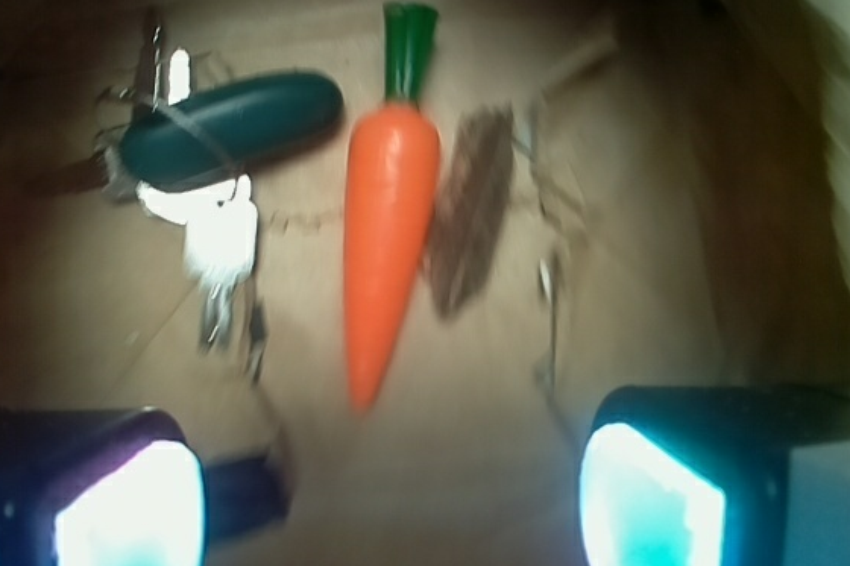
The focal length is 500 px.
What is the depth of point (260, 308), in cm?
17.3
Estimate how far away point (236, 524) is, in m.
0.167
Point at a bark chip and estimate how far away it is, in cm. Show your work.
Location: (471, 210)
Endpoints: (440, 317), (499, 108)
Size in the image = sqrt((499 - 440)^2 + (317 - 108)^2) = 217 px
Physical size ≈ 7.6 cm
Depth = focal length * physical size / size in the image = 500 * 7.6 / 217 = 17.5 cm
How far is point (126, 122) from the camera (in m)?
0.173
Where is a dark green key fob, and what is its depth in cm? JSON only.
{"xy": [231, 128], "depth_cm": 16.3}
